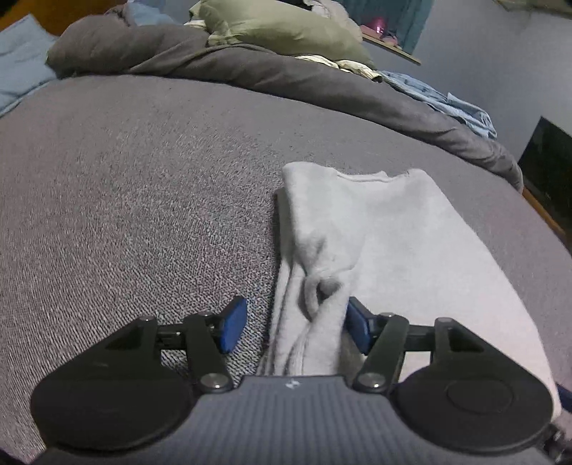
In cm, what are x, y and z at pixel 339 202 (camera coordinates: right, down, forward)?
(4.5, -3.5, 24.6)

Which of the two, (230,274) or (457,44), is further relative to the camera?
(457,44)

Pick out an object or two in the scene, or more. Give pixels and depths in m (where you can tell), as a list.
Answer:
- dark screen (547,161)
- light grey folded garment (386,233): 0.237 m
- olive pillow (279,28): 0.692 m
- rumpled dark grey duvet (286,78): 0.649 m
- grey bed cover (125,197): 0.249 m

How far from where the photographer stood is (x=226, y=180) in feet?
1.031

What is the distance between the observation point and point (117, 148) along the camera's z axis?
312 mm

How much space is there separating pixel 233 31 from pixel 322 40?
0.360m

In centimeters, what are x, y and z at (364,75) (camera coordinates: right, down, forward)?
(29.3, -65.4, 88.8)

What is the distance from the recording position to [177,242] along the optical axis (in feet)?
0.743

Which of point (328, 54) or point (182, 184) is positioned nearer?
point (182, 184)

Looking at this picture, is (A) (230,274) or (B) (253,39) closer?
(A) (230,274)

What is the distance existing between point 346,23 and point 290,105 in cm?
191.1

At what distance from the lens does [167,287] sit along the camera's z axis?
0.191 meters

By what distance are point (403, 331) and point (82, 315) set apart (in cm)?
20.6

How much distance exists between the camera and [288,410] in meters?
0.051

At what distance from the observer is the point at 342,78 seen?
67.1 centimetres

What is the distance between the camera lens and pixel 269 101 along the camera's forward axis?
2.022 feet

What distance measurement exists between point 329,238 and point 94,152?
1.146 feet

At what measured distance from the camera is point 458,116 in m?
0.920
